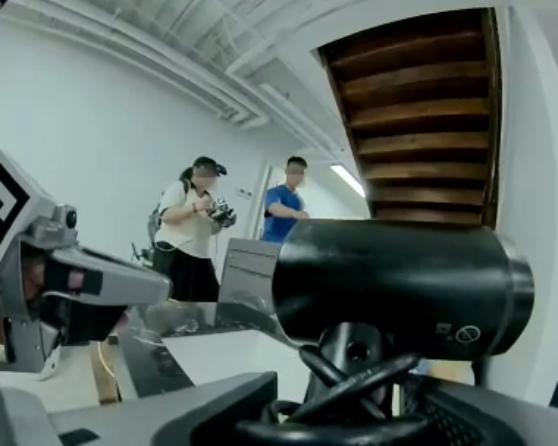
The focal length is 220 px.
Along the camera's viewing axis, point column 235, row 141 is two thousand eight hundred fifty-nine millimetres out.
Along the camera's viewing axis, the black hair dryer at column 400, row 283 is eighty-six millimetres out.
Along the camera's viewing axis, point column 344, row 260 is ninety-nine millimetres out.
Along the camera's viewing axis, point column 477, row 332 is sixty-nine millimetres out.
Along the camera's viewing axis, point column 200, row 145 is two thousand five hundred fifty-eight millimetres out.
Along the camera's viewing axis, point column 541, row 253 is four hundred thirty-six millimetres out.
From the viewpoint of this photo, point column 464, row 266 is seventy-seven millimetres away.
